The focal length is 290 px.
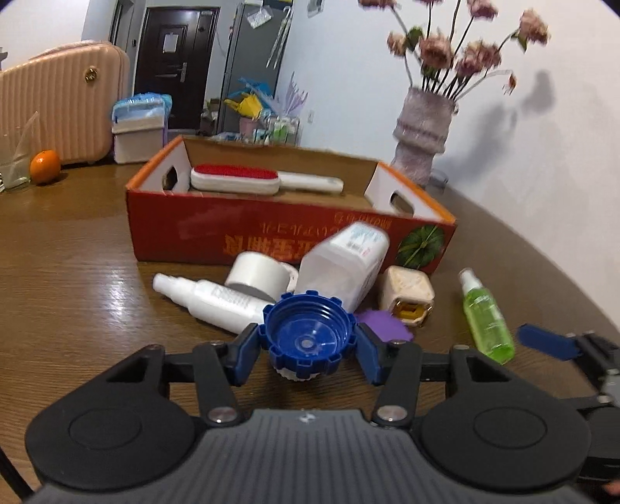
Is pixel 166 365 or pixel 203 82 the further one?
pixel 203 82

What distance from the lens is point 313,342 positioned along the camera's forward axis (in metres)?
0.149

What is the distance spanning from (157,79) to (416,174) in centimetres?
458.3

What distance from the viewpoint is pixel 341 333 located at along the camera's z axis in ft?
0.495

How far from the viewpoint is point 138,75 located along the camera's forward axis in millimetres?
3229

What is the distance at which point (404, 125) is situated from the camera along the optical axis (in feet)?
2.003

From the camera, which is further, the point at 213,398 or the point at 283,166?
the point at 283,166

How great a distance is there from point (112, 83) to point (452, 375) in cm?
59.0

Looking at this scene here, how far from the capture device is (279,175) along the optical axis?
0.425 m

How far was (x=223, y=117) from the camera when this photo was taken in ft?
9.065

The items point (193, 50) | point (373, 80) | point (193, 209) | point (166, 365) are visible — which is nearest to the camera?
point (166, 365)

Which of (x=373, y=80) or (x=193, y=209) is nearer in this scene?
(x=193, y=209)

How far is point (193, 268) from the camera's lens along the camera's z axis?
0.246 meters

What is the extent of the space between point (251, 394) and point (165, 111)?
480mm

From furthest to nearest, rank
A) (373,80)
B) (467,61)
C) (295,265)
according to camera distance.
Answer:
1. (373,80)
2. (467,61)
3. (295,265)

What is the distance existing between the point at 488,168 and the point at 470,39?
1.415 ft

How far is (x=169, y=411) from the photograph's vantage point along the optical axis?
55 mm

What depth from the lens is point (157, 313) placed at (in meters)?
0.194

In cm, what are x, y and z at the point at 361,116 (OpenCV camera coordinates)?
(25.2, -68.5, 126.9)

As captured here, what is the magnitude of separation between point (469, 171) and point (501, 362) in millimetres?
684

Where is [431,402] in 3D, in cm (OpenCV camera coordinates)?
(8.6, 10.2, 17.4)

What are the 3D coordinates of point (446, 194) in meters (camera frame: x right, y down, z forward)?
(0.355, -0.167, 0.680)

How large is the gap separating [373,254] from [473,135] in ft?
2.373
